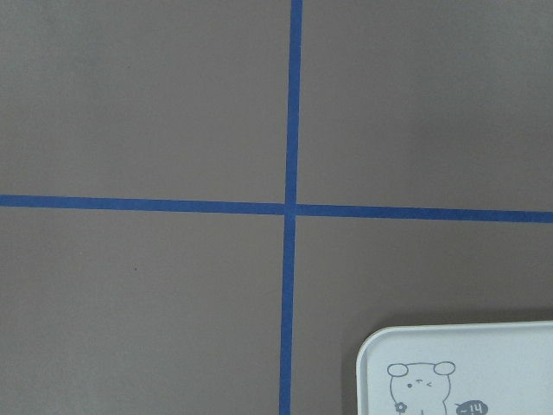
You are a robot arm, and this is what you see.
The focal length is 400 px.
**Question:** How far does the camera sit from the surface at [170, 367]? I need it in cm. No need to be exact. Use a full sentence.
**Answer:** The distance from the camera to the surface at [170, 367] is 35 centimetres.

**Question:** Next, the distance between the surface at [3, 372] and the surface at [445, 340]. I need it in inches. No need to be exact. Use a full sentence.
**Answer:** A straight line from the surface at [3, 372] to the surface at [445, 340] would be 15 inches long.

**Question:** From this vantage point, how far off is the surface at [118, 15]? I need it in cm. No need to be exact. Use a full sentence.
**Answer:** The distance between the lens and the surface at [118, 15] is 35 centimetres.

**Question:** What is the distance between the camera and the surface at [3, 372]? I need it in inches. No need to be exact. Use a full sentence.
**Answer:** In this image, the depth of the surface at [3, 372] is roughly 14 inches.

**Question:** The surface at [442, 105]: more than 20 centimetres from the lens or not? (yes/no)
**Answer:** yes

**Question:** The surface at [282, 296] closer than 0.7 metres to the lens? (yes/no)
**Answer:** yes

